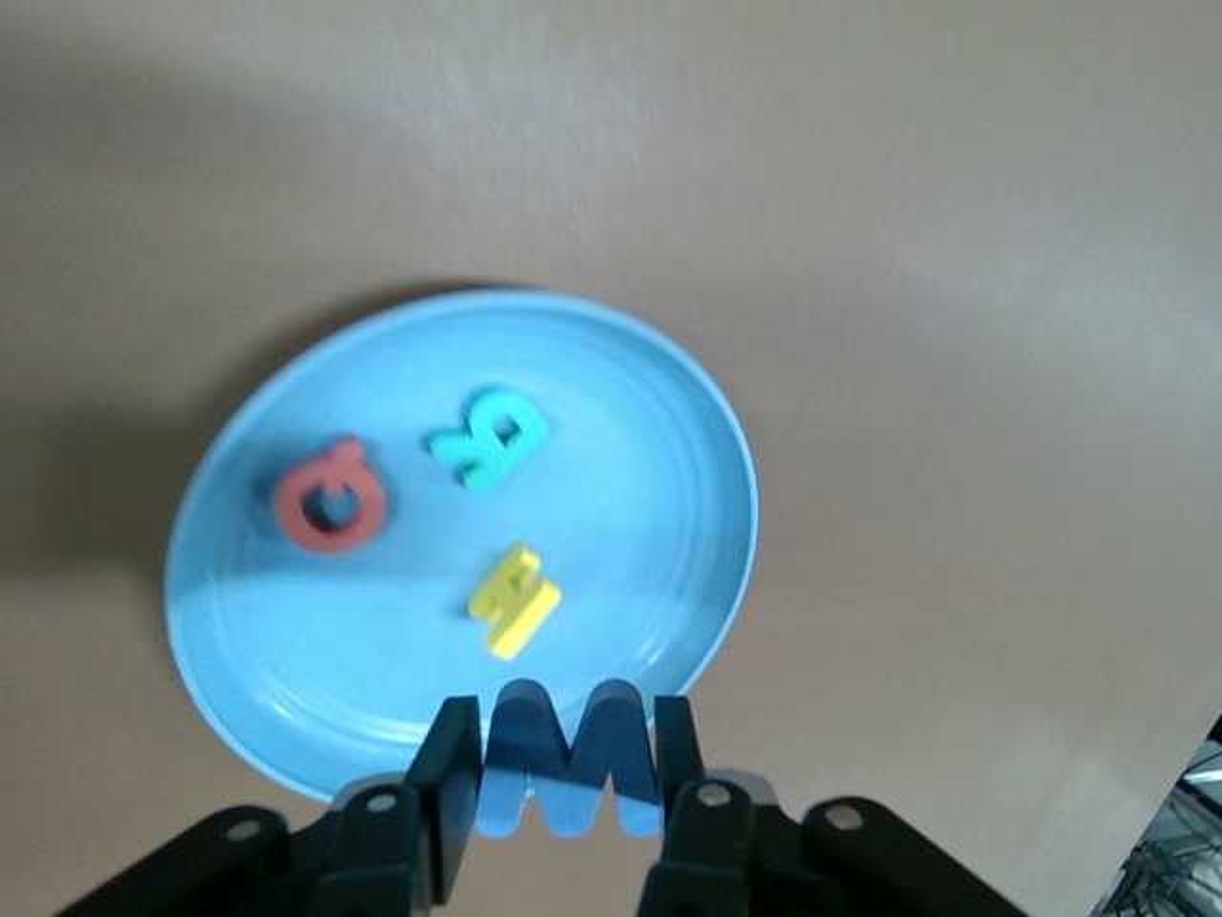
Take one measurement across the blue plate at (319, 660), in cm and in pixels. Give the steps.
Real size ~ 18.7 cm
Opposite edges: (168, 603), (746, 453)
Size in the image = sqrt((746 - 168)**2 + (603 - 453)**2) = 597 px
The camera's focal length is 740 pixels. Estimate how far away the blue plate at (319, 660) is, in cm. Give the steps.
Distance = focal length * real size / size in the image = 740 * 18.7 / 597 = 23.2 cm
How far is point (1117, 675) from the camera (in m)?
0.471
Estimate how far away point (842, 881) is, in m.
0.100
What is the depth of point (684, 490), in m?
0.274
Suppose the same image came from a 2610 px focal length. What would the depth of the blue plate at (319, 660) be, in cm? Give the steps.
Distance = focal length * real size / size in the image = 2610 * 18.7 / 597 = 81.8 cm
